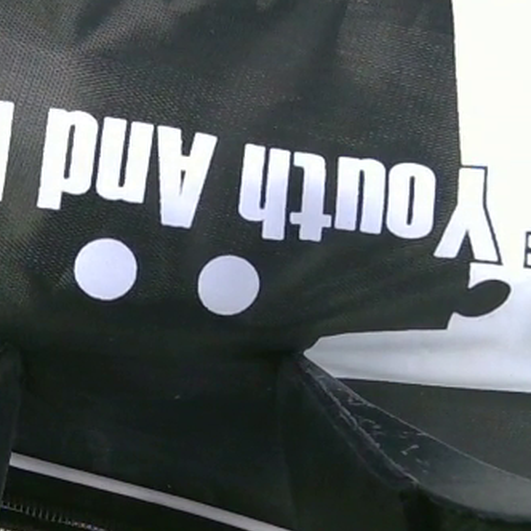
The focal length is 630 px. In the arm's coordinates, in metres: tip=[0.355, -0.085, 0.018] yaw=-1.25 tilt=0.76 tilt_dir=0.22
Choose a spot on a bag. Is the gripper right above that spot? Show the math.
Bag: at (296, 227)
Spot straight below the gripper: (150, 363)
Error right in the image ≈ 0.032 m
Error up in the image ≈ 0.033 m
Image right, in the arm's axes = (cos(yaw), sin(yaw)) = (cos(-1.25), sin(-1.25)) = (0.315, -0.949)
Image up, in the arm's axes = (-sin(yaw), cos(yaw)) = (0.949, 0.315)
Move = error right · image right + error up · image up = 0.032 · (0.315, -0.949) + 0.033 · (0.949, 0.315) = (0.041, -0.020) m
Goal = tip + move = (0.355, -0.085) + (0.041, -0.020) = (0.396, -0.105) m
Length of the move = √(0.041² + (-0.020)²) = 0.046 m
Lined up (within 0.02 m)? 0.046 ≥ 0.02, so no
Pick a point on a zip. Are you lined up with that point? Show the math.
Zip: at (26, 517)
Spot straight below the gripper: (150, 363)
Error right in the image ≈ -0.031 m
Error up in the image ≈ -0.038 m
Image right, in the arm's axes = (cos(yaw), sin(yaw)) = (cos(-1.25), sin(-1.25)) = (0.315, -0.949)
Image up, in the arm's axes = (-sin(yaw), cos(yaw)) = (0.949, 0.315)
Move = error right · image right + error up · image up = -0.031 · (0.315, -0.949) + (-0.038) · (0.949, 0.315) = (-0.046, 0.017) m
Goal = tip + move = (0.355, -0.085) + (-0.046, 0.017) = (0.309, -0.068) m
Length of the move = √((-0.046)² + 0.017²) = 0.049 m
Lined up (within 0.02 m)? 0.049 ≥ 0.02, so no
